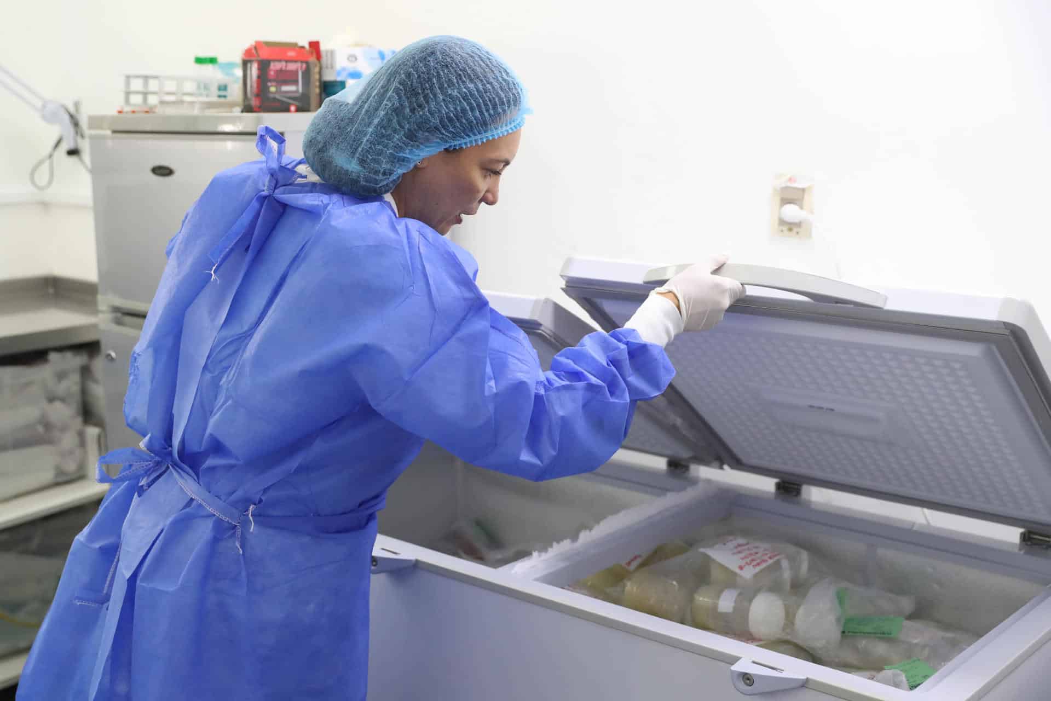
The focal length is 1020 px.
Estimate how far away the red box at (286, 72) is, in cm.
238.9
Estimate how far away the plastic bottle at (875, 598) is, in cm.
153.0
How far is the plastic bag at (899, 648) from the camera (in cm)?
143.2
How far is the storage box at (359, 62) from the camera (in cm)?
246.1
